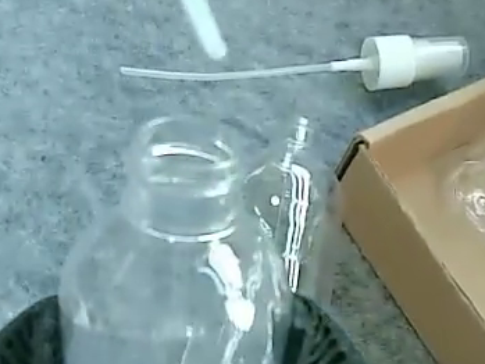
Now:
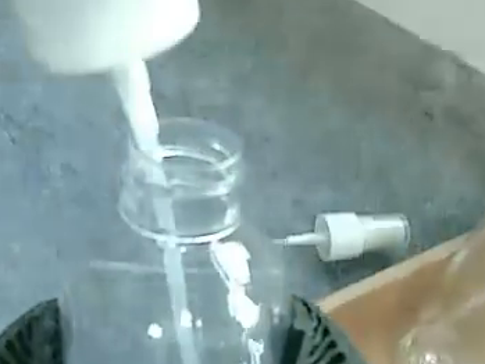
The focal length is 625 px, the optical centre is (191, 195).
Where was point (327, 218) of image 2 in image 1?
[377, 42]
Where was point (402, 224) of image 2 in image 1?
[460, 49]
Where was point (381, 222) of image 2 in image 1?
[437, 47]
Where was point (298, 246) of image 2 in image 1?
[342, 72]
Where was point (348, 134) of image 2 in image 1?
out of view
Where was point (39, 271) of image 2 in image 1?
[61, 97]
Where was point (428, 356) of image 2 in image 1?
[477, 192]
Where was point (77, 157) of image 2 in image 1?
out of view
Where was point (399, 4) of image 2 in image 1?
out of view
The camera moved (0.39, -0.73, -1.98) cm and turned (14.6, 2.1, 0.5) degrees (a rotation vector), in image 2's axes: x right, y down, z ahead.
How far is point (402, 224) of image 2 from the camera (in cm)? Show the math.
In image 1: (460, 49)
Lens distortion: small
Without the rotation = (460, 49) rotated by (-14.6, -2.1, -0.5) degrees = (426, 210)
Shift in x = 426 - 402 = 24 px
Pixels from centre = 426 - 191 = 235 px
Depth = (focal length · move right - pixels from centre · move ahead) / shift = (625 · 0.39 - 235 · (-1.98)) / 24 = (243.75 - (-465.3)) / 24 = 709.05 / 24 = 29.5 cm
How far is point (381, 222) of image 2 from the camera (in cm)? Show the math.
In image 1: (437, 47)
Lens distortion: small
Without the rotation = (437, 47) rotated by (-14.6, -2.1, -0.5) degrees = (404, 208)
Shift in x = 404 - 381 = 23 px
Pixels from centre = 404 - 191 = 213 px
Depth = (focal length · move right - pixels from centre · move ahead) / shift = (625 · 0.39 - 213 · (-1.98)) / 23 = (243.75 - (-421.74)) / 23 = 665.49 / 23 = 28.9 cm
